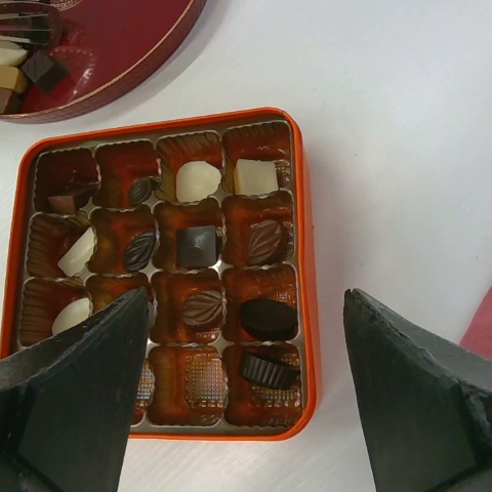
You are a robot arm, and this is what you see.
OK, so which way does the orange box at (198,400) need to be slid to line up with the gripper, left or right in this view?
right

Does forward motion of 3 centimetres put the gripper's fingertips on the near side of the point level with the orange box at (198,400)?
no

